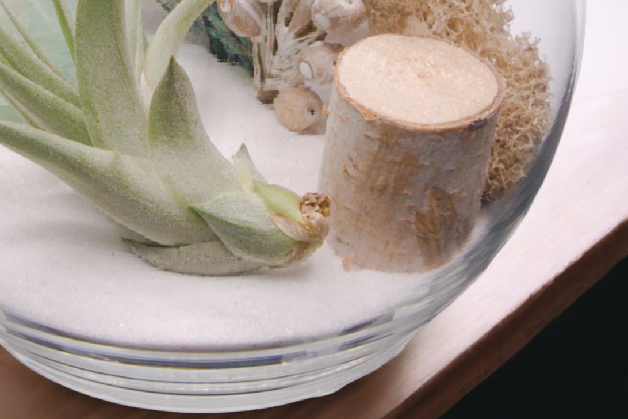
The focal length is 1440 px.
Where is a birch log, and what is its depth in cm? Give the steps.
Pixel: (407, 149)
Edge pixels: (389, 269), (424, 38)
Apparent span = √((424 - 389)² + (269 - 38)²) = 234 px
Physical span ≈ 4.6 cm
Distance from the camera = focal length × physical span / apparent span = 1440 × 4.6 / 234 = 28.3 cm
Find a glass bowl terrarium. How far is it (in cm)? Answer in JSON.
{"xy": [200, 15], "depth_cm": 27.9}
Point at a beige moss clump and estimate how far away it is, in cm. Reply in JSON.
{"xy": [473, 20], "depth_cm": 29.4}
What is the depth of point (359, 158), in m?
0.281
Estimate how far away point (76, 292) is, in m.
0.276
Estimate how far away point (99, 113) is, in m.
0.277
